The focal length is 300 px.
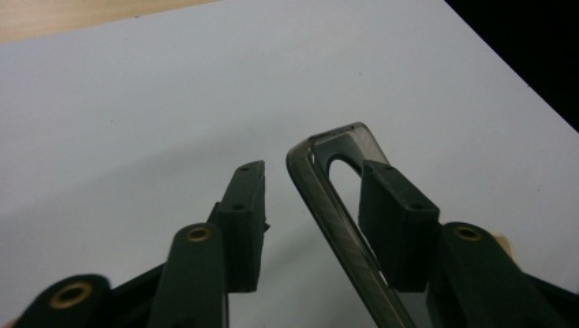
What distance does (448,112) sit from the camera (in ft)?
1.065

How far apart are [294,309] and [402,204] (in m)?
0.156

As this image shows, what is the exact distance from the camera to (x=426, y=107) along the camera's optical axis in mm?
320

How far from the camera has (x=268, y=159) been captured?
0.242m

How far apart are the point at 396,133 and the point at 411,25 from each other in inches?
6.85

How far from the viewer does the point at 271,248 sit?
0.213m

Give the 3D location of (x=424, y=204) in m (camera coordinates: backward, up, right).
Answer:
(-0.072, -0.010, 0.033)

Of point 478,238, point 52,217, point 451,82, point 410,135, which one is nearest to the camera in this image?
point 478,238

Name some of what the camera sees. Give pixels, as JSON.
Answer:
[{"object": "case", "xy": [342, 198]}]

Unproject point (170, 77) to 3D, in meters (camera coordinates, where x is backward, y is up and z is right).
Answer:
(-0.250, 0.074, -0.101)

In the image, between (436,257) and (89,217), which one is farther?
(89,217)

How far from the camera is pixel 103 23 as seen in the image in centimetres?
25.5

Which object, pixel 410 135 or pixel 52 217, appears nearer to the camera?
pixel 52 217

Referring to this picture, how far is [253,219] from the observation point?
0.077 meters

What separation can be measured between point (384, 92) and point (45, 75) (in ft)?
0.977

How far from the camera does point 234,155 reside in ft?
0.773

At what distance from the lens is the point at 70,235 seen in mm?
182

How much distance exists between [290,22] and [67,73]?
0.211 m
